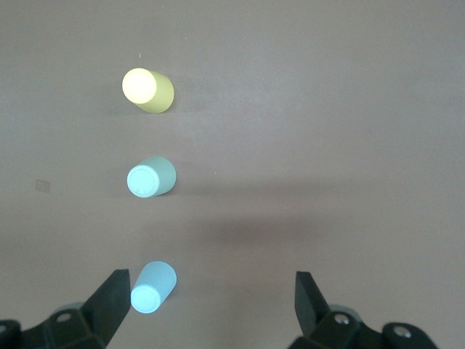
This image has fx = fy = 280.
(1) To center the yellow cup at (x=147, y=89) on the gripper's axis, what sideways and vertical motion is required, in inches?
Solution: Left 5.0 in; up 6.5 in.
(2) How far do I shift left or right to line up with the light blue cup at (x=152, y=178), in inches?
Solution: Left 4.8 in.
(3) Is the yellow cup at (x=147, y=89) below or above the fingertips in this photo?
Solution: Above.
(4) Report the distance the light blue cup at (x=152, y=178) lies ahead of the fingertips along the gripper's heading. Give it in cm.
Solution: Approximately 31.3 cm.
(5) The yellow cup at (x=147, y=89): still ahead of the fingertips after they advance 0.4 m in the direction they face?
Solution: No.
